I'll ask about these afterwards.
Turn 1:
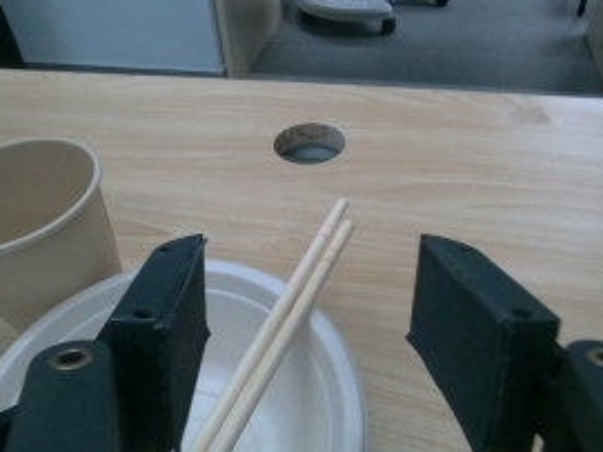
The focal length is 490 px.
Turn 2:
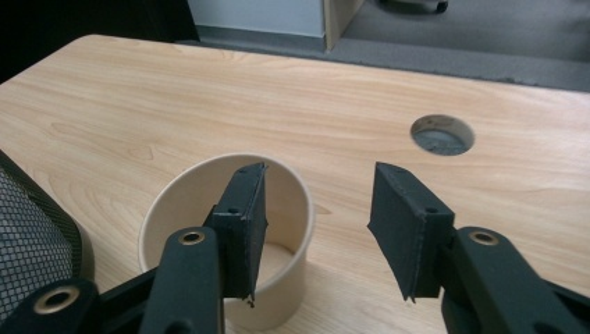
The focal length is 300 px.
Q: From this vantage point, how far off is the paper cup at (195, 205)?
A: approximately 6.2 inches
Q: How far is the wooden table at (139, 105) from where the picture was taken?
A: approximately 13.5 inches
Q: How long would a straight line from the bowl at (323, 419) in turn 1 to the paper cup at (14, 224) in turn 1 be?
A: approximately 6.7 inches
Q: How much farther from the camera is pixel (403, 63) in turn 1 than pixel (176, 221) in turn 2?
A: 62.0 inches
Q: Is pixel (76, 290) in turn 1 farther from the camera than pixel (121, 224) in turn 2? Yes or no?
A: no
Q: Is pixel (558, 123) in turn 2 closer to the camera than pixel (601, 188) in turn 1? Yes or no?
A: yes
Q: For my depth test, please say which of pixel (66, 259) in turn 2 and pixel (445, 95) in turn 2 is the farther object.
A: pixel (445, 95) in turn 2
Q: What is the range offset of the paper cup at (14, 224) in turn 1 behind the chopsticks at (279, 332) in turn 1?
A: approximately 2.0 inches
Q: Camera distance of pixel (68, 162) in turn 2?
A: approximately 11.6 inches
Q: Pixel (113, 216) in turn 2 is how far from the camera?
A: approximately 9.6 inches
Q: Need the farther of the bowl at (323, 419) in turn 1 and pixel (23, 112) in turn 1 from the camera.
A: pixel (23, 112) in turn 1
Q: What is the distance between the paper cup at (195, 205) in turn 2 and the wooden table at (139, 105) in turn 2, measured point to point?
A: approximately 9.6 inches
